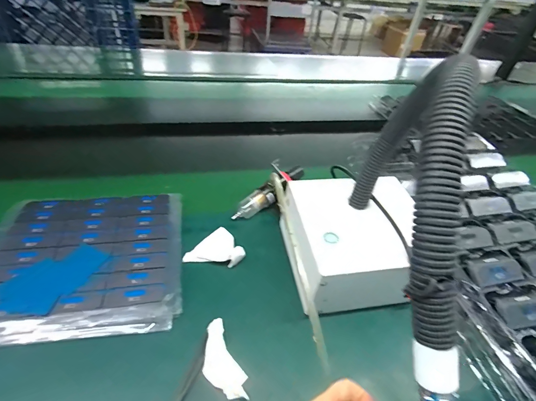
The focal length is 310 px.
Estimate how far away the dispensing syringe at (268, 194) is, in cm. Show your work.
Edge pixels: (232, 220), (303, 168)
True size: about 15.4 cm
Apparent size = sqrt((303 - 232)^2 + (220 - 168)^2) = 88 px
Distance from the camera = focal length * true size / apparent size = 310 * 15.4 / 88 = 54.2 cm
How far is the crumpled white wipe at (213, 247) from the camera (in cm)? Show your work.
Edge pixels: (183, 262), (225, 228)
True size: about 8.4 cm
Apparent size = sqrt((225 - 183)^2 + (262 - 228)^2) = 54 px
Distance from the camera = focal length * true size / apparent size = 310 * 8.4 / 54 = 48.2 cm
